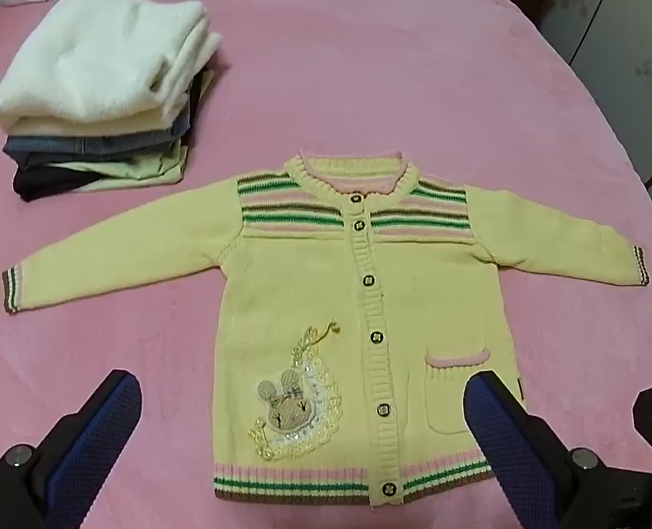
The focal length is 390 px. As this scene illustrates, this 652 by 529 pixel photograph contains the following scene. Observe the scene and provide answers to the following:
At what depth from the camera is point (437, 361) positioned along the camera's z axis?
1.233ft

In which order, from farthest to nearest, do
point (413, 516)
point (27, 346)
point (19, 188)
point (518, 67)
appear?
point (518, 67)
point (19, 188)
point (27, 346)
point (413, 516)

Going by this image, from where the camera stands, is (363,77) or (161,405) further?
(363,77)

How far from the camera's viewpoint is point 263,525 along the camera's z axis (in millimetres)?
287

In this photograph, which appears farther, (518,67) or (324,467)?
(518,67)

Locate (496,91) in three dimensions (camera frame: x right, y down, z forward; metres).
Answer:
(0.318, -0.316, 0.611)

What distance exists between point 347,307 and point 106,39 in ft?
1.647

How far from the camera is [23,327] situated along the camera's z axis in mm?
356

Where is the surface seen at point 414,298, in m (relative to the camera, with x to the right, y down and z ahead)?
(0.096, 0.036, 0.411)

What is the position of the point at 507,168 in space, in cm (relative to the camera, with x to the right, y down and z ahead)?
(27.1, -14.3, 52.1)

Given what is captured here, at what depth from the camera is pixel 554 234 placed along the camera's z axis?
463mm

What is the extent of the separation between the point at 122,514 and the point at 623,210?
0.805 m

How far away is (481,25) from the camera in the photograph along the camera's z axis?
2.421 feet

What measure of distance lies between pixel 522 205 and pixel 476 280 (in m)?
0.150

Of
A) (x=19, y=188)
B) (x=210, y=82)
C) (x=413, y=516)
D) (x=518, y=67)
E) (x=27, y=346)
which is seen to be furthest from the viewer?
(x=518, y=67)

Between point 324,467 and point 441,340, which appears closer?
point 324,467

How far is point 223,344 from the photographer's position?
0.362m

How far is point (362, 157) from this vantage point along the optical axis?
500 mm

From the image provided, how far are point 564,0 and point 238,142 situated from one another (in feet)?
6.104

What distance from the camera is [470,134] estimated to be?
54.6cm

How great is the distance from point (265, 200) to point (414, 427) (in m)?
0.303

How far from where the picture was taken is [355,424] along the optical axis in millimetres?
337

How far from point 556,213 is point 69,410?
0.661 metres
